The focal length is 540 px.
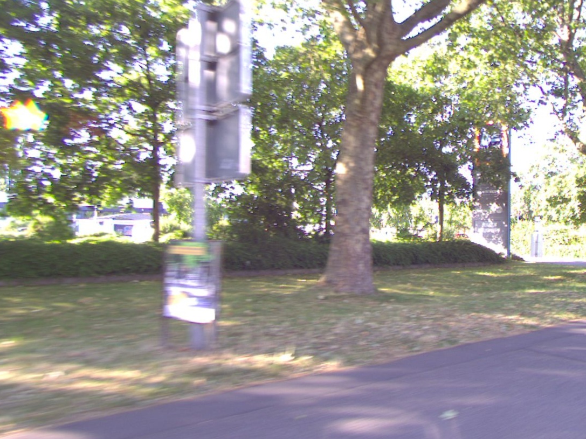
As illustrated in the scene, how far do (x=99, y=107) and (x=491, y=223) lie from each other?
790 inches

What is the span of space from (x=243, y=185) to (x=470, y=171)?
1086cm

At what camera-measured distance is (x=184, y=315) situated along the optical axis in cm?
625

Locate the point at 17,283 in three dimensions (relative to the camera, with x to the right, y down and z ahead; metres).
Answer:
(-6.76, 1.53, 14.05)

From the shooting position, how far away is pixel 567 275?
1822 centimetres

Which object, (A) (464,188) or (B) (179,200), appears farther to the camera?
(B) (179,200)

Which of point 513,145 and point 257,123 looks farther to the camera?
point 513,145

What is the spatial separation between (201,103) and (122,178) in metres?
10.4

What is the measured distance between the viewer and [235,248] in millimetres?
17764

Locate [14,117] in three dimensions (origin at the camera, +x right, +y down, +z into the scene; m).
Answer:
(-9.07, -3.21, 18.80)

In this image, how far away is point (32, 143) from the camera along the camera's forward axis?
18991 millimetres

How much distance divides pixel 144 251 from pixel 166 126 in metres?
9.03

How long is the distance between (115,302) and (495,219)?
22.5m

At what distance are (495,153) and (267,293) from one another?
16122 millimetres

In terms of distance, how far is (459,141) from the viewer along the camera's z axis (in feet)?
94.5

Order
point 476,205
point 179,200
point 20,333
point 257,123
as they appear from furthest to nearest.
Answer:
point 179,200 → point 476,205 → point 257,123 → point 20,333

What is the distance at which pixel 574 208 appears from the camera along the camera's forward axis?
3423 cm

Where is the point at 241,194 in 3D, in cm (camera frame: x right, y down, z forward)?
(-199, -96, 2162)

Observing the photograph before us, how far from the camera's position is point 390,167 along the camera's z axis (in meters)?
24.2

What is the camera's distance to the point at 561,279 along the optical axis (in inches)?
700

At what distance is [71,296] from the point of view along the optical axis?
1114 centimetres

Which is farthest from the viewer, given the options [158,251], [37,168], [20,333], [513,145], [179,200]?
[179,200]

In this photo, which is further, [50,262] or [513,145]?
[513,145]
